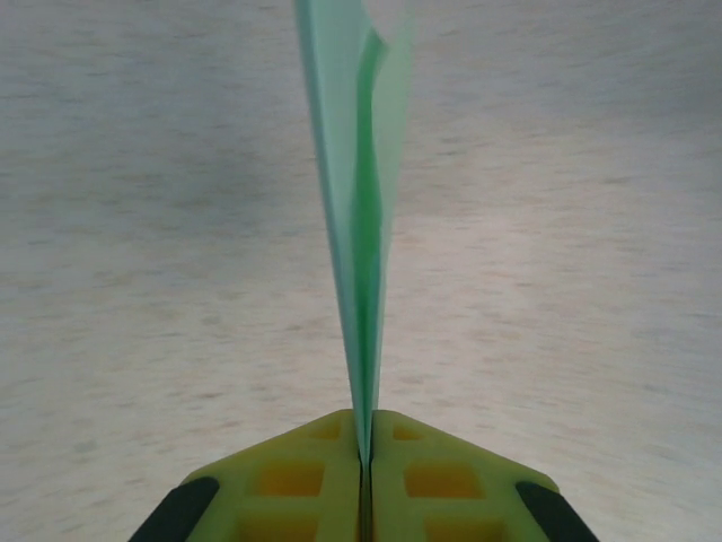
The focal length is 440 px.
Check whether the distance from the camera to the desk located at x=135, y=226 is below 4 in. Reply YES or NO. NO
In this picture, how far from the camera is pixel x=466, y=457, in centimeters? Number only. 6.9
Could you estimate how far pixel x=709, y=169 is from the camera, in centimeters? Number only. 28.3
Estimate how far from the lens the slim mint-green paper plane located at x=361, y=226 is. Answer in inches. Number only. 10.0
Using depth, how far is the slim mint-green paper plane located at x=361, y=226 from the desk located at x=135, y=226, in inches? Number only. 4.8
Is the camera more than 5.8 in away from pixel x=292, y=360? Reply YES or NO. YES
